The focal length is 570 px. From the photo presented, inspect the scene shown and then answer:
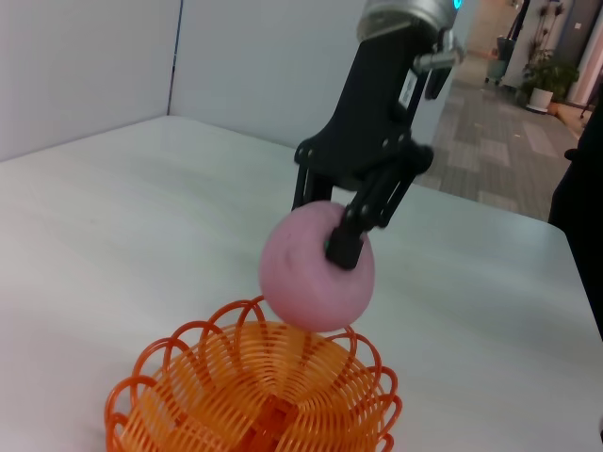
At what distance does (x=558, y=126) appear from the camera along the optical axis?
422.6 cm

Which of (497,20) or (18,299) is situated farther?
(497,20)

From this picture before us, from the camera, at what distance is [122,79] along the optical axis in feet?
2.258

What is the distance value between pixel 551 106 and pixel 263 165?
156.39 inches

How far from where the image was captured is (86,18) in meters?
0.597

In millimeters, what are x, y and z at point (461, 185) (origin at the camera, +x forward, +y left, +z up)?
(2419, -697, 179)

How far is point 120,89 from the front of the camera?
690mm

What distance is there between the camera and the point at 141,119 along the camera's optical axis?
29.66 inches

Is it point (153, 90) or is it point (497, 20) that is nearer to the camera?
point (153, 90)

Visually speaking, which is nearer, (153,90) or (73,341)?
(73,341)

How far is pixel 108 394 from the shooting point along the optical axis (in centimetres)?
30.3

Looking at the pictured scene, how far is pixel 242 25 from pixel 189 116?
5.82 inches

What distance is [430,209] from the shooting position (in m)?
0.677

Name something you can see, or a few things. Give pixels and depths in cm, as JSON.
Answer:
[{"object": "grey wall", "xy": [236, 56], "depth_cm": 77.9}, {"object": "plant", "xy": [543, 81], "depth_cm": 407.8}]

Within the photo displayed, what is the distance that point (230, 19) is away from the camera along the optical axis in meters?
0.763

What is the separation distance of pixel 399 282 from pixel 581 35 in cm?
412.7

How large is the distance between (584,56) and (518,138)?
96.5cm

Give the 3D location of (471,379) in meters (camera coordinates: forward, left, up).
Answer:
(0.383, -0.117, -0.100)
